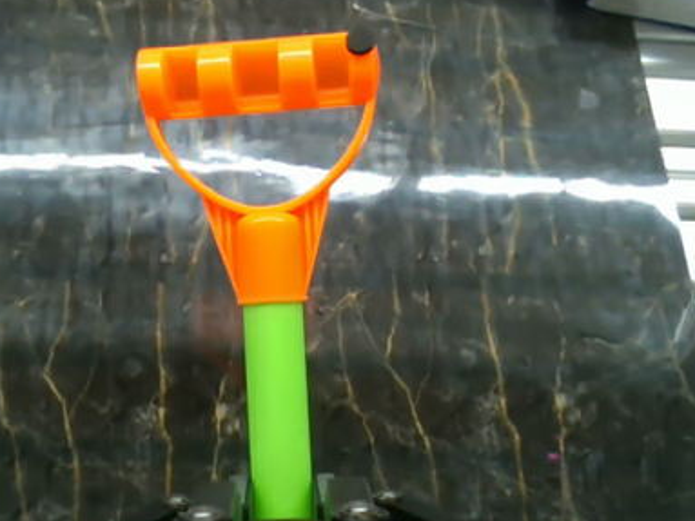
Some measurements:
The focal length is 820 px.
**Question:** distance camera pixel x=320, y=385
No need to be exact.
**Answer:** Approx. 14 inches.

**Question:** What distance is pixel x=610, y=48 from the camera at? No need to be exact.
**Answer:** Approx. 17 inches.

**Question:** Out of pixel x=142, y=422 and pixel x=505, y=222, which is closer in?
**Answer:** Pixel x=142, y=422.

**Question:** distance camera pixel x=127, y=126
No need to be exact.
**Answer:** Approx. 15 inches.

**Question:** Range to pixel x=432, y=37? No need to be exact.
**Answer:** Approx. 17 inches.

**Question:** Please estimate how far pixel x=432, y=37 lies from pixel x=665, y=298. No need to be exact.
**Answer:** Approx. 7 inches.

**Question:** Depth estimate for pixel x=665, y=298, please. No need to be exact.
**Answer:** Approx. 15 inches.

